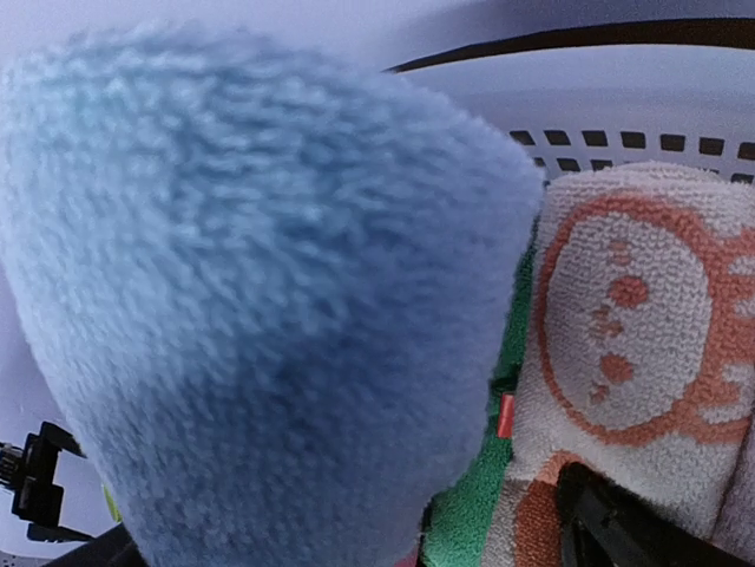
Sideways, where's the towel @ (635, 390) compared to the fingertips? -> Right 4.7 cm
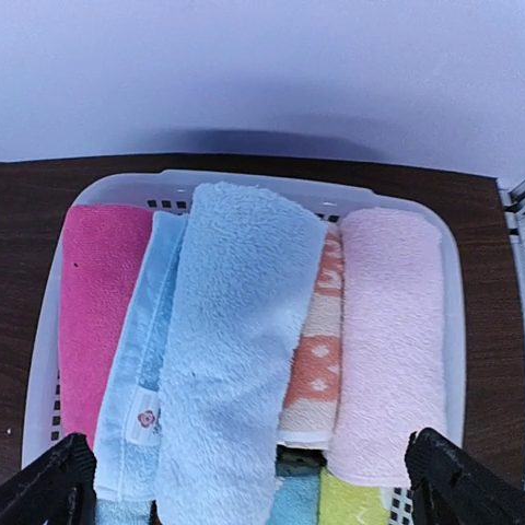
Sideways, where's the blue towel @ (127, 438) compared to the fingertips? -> Left 6.1 cm
